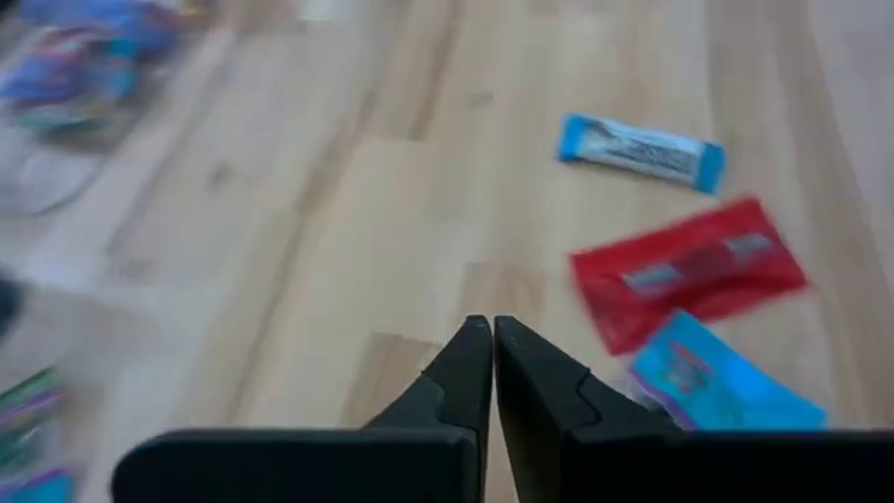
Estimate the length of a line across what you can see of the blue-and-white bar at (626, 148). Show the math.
Physical span ≈ 9.6 cm
Endpoints: (560, 134), (722, 170)
Span in pixels = √((722 - 560)² + (170 - 134)²) = 166 px
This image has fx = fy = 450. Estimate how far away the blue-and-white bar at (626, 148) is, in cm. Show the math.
Depth = focal length × physical span / span in pixels = 450 × 9.6 / 166 = 26.0 cm
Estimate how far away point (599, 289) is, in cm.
22.9
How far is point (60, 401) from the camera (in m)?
0.227
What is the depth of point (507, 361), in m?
0.086
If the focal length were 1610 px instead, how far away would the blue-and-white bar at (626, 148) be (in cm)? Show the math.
Depth = focal length × physical span / span in pixels = 1610 × 9.6 / 166 = 93.1 cm
